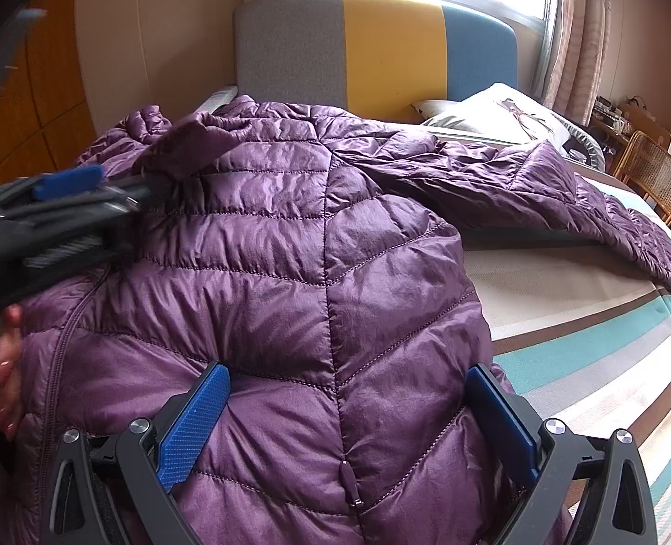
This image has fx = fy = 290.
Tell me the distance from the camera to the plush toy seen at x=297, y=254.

The camera can't see the plush toy from here.

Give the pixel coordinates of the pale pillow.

x=488, y=111

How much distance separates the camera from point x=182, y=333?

It's 10.3 centimetres away.

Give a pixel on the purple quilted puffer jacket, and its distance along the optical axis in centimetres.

x=302, y=254, 11.7 centimetres

